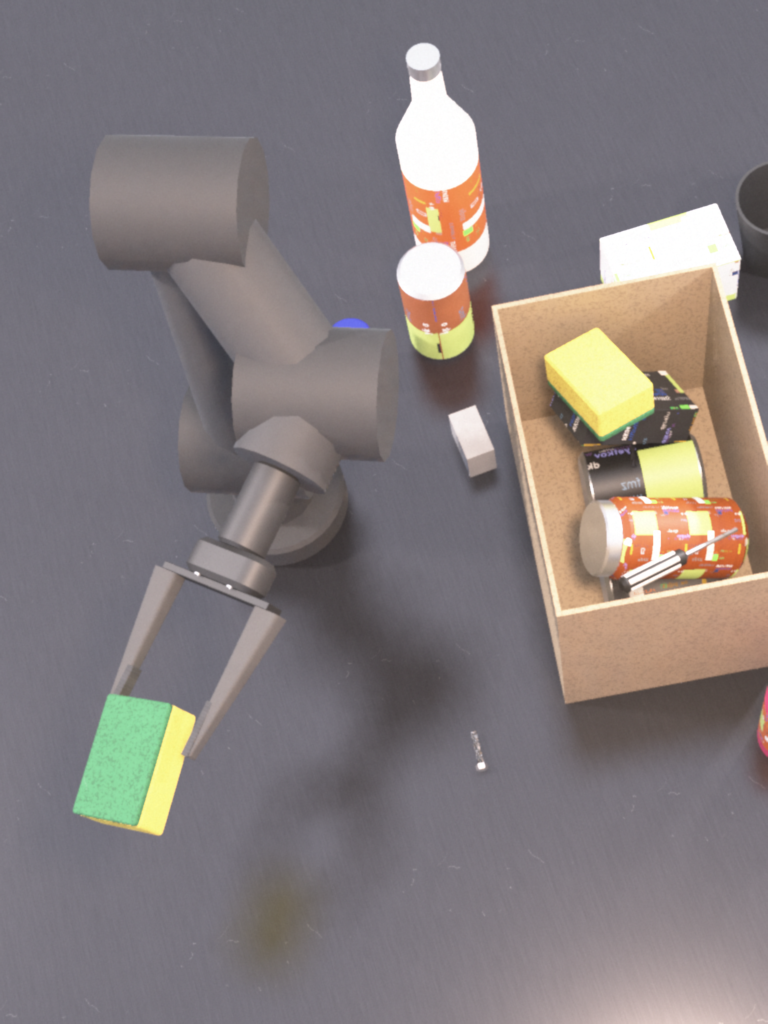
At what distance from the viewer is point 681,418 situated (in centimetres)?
158.9

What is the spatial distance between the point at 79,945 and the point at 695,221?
905 millimetres

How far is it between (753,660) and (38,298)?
847 millimetres

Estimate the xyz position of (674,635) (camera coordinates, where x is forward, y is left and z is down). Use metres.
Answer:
(1.479, -0.248, 0.105)

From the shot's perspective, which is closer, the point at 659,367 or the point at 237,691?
the point at 237,691

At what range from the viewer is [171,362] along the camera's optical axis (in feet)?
5.927

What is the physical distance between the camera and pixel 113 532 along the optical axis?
1.731 m

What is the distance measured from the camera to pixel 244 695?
1.640 metres

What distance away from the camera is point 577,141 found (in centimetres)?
185.9

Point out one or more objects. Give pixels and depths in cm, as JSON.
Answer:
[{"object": "bolt", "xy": [478, 752], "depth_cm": 158.1}, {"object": "can", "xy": [436, 300], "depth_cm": 166.1}]

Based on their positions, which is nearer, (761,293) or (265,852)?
(265,852)

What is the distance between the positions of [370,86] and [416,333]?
0.355 m

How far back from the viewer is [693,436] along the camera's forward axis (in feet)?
5.323

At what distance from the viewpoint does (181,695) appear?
1648mm

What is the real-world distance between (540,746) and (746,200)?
23.02 inches

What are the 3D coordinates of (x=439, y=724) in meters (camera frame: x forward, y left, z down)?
(1.604, -0.051, 0.197)

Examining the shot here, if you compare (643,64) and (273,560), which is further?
(643,64)

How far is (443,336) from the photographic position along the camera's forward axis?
172.2 cm
